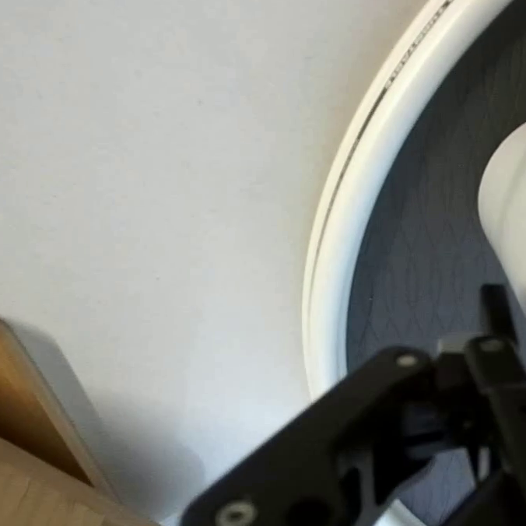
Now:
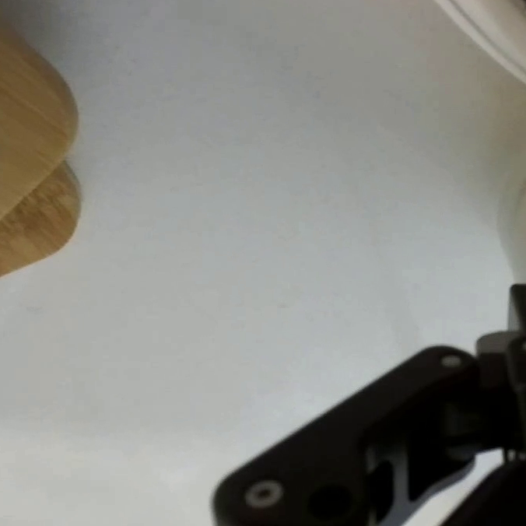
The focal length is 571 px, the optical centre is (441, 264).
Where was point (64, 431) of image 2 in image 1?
out of view
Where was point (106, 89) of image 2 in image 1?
out of view
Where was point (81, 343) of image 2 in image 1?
out of view
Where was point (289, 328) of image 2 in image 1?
out of view
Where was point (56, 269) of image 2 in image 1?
out of view
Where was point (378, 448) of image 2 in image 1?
on the gripper
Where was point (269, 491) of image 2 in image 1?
on the gripper
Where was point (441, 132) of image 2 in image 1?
out of view
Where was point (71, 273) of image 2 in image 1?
out of view
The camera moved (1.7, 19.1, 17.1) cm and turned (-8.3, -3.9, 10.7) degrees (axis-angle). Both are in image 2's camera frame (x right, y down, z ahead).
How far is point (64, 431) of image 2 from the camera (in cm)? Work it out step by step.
In image 1: out of view, so can't triangulate
Depth ≈ 25.4 cm
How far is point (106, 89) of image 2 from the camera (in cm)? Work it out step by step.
In image 1: out of view, so can't triangulate
Depth ≈ 18.3 cm
